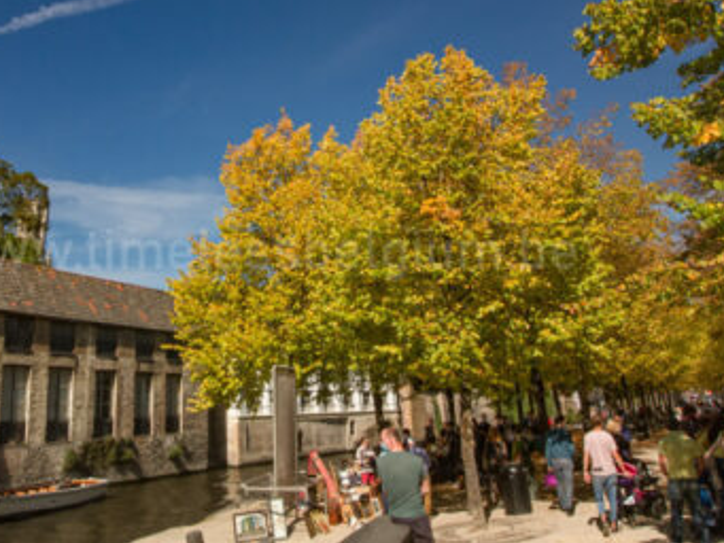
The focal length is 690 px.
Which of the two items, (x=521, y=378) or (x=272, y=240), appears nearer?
(x=521, y=378)

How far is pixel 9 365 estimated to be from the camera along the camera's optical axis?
26.0 metres

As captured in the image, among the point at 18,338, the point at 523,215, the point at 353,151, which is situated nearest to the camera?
the point at 523,215

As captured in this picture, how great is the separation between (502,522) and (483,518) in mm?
479

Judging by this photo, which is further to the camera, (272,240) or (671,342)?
(671,342)

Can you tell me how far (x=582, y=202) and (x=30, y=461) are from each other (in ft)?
73.7

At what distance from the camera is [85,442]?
28.5 metres

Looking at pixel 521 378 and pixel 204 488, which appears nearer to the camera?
pixel 521 378

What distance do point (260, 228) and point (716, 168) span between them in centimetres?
1218

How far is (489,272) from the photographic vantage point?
1283 cm

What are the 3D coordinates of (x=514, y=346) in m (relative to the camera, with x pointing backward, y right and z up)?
(-13.21, 2.71, -1.37)

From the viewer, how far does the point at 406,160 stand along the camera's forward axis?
44.4 feet

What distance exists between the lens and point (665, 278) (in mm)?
9427

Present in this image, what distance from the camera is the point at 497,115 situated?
48.4ft

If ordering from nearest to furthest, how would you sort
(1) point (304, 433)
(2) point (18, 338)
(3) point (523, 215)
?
(3) point (523, 215), (2) point (18, 338), (1) point (304, 433)

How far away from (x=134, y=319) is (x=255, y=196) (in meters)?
15.4

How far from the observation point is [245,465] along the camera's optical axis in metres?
37.8

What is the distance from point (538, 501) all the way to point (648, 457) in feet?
30.7

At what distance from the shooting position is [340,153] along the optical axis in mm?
21545

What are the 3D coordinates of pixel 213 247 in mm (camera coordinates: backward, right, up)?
(-20683, -4598, 750)

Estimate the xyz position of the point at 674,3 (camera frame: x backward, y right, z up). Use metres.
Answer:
(-9.52, 3.97, 3.49)

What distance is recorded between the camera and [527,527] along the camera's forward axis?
13028mm

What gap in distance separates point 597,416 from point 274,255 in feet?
35.1
